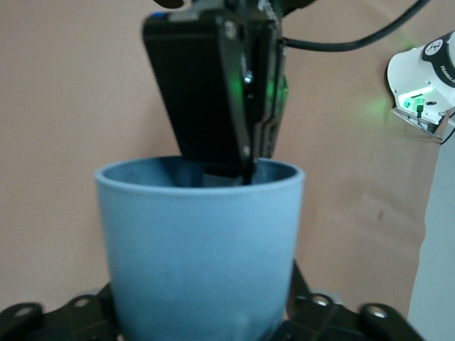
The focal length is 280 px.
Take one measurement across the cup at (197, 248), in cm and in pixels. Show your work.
Real span ≈ 6.6 cm
Edge pixels: (106, 248), (293, 248)
Span in pixels = 293 − 106 = 187 px
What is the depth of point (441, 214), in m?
0.74
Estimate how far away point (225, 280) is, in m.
0.09
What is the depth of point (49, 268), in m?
0.43
